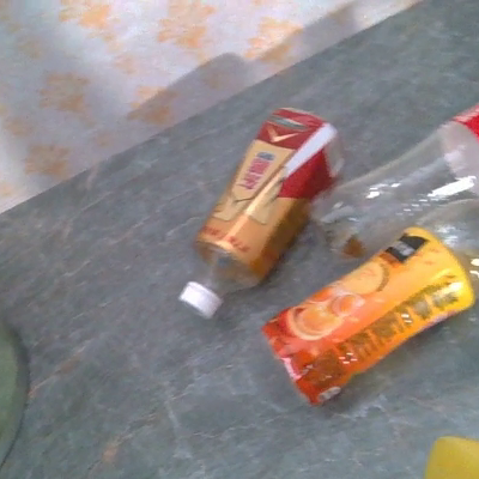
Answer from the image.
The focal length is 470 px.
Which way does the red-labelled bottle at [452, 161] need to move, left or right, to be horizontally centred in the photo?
left
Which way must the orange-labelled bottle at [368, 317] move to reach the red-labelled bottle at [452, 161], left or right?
right
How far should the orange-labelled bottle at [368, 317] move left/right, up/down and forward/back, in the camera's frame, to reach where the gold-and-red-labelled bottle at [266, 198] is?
left by 0.051 m, up by 0.086 m and forward by 0.072 m
